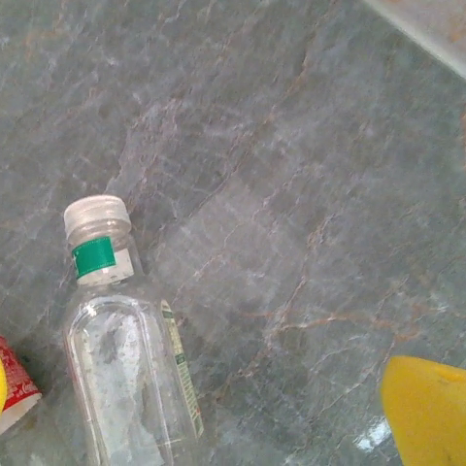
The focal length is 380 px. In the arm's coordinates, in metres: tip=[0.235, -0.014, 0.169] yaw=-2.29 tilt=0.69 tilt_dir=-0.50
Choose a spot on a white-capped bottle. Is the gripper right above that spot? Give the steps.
White-capped bottle: at (133, 385)
Going straight down, the gripper lands at: (236, 337)
Gap right in the picture ~ -0.048 m
Gap up in the picture ~ -0.021 m
Picture right, in the arm's axes = (cos(yaw), sin(yaw)) = (cos(-2.29), sin(-2.29)) = (-0.659, -0.752)
Picture up, in the arm's axes = (-sin(yaw), cos(yaw)) = (0.752, -0.659)
Move = gap right * picture right + gap up * picture up = -0.048 * (-0.659, -0.752) + (-0.021) * (0.752, -0.659) = (0.016, 0.050) m
Target = tip + move = (0.235, -0.014) + (0.016, 0.050) = (0.251, 0.036) m
Length of the move = sqrt(0.016**2 + 0.050**2) = 0.052 m
Lined up (within 0.02 m)? 0.052 >= 0.02, so no
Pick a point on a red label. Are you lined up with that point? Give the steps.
Red label: at (20, 387)
Going straight down, the gripper lands at: (236, 337)
Gap right in the picture ~ -0.124 m
Gap up in the picture ~ -0.029 m
Picture right, in the arm's axes = (cos(yaw), sin(yaw)) = (cos(-2.29), sin(-2.29)) = (-0.659, -0.752)
Picture up, in the arm's axes = (-sin(yaw), cos(yaw)) = (0.752, -0.659)
Move = gap right * picture right + gap up * picture up = -0.124 * (-0.659, -0.752) + (-0.029) * (0.752, -0.659) = (0.060, 0.112) m
Target = tip + move = (0.235, -0.014) + (0.060, 0.112) = (0.295, 0.098) m
Length of the move = sqrt(0.060**2 + 0.112**2) = 0.127 m
Lined up (within 0.02 m)? 0.127 >= 0.02, so no
